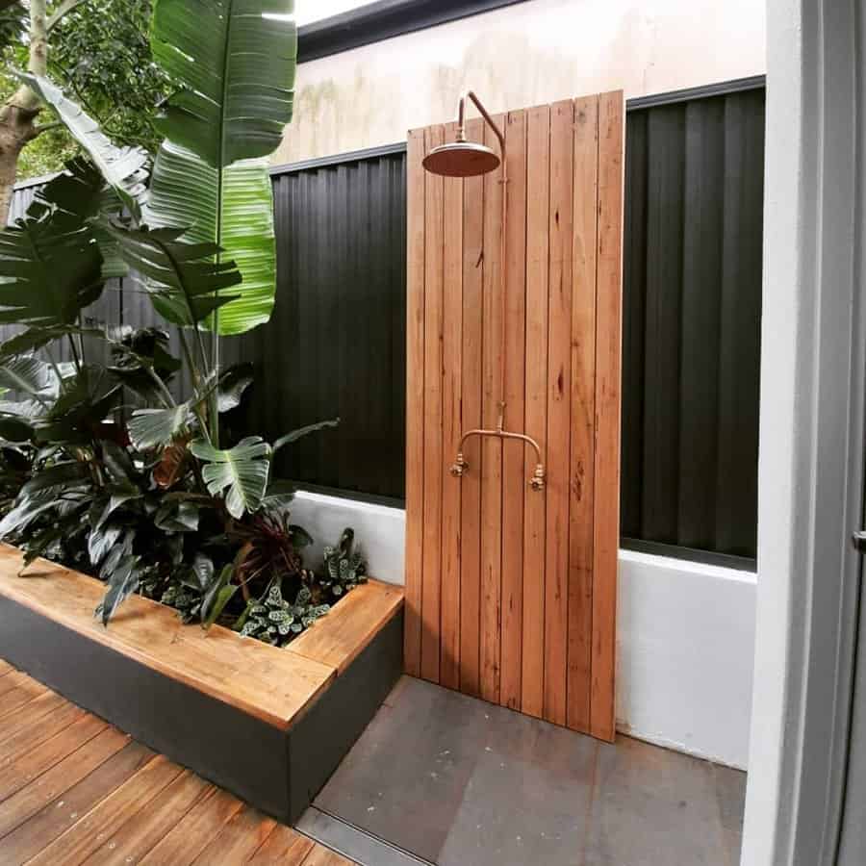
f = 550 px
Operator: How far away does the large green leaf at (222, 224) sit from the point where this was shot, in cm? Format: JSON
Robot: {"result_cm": 203.2}
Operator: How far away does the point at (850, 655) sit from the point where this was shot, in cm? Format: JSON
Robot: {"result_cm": 95.7}
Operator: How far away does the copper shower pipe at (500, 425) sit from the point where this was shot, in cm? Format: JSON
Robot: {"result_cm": 203.4}
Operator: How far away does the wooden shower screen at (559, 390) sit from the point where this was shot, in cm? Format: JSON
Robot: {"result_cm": 193.4}
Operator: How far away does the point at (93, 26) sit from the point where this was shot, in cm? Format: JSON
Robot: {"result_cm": 258.9}
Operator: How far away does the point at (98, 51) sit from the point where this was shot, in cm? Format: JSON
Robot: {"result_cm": 259.9}
